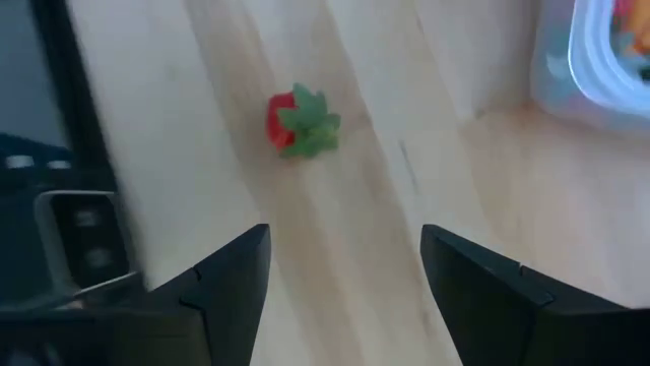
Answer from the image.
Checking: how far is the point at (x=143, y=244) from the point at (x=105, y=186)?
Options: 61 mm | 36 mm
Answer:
36 mm
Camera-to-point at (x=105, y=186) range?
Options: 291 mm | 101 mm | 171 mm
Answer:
171 mm
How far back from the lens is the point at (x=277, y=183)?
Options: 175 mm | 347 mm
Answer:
175 mm
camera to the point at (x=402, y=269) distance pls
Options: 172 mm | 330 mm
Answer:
172 mm
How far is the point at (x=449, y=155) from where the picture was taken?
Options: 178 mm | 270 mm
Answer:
178 mm
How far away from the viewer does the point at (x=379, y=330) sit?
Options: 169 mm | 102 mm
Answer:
169 mm
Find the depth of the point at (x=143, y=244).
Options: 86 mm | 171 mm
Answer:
171 mm
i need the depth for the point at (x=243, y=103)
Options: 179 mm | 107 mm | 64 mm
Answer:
179 mm
